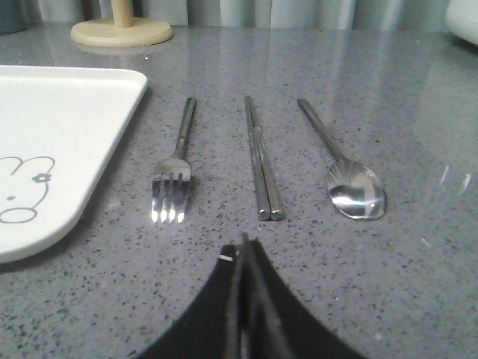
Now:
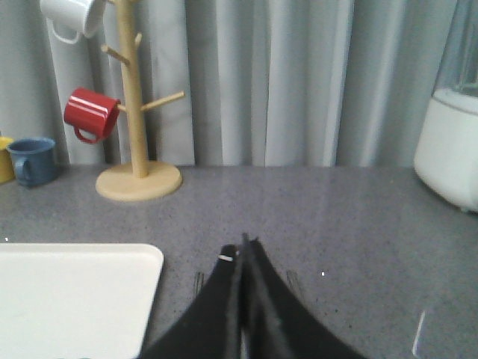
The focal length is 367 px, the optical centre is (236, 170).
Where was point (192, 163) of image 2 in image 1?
[185, 23]
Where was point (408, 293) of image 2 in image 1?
[445, 117]
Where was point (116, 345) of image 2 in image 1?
[85, 148]
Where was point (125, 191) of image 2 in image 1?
[105, 36]
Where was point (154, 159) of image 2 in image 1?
[140, 16]
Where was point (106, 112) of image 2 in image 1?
out of view
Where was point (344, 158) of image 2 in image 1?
[363, 21]
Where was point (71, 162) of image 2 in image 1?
[44, 19]
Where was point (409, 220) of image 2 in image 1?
[441, 66]
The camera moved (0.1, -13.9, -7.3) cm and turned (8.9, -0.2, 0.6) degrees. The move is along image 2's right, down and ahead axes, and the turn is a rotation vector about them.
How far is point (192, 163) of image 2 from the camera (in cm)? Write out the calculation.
In image 1: (185, 23)
Lens distortion: small
Corrected for the turn = (185, 23) rotated by (-8.9, 0.2, -0.6) degrees = (188, 86)
Disparity in y = 86 - 163 = -77 px
Pixels from centre = 86 - 170 = -84 px
Depth = (focal length · move down - pixels from centre · move ahead) / disparity = (367 · (-13.9) - (-84) · (-7.3)) / (-77) = (-5101.3 - 613.2) / (-77) = -5714.5 / (-77) = 74.2 cm
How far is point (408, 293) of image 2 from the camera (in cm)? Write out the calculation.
In image 1: (445, 117)
Lens distortion: small
Corrected for the turn = (445, 117) rotated by (-8.9, 0.2, -0.6) degrees = (444, 172)
Disparity in y = 172 - 293 = -121 px
Pixels from centre = 172 - 170 = 2 px
Depth = (focal length · move down - pixels from centre · move ahead) / disparity = (367 · (-13.9) - 2 · (-7.3)) / (-121) = (-5101.3 - (-14.6)) / (-121) = -5086.7 / (-121) = 42.0 cm
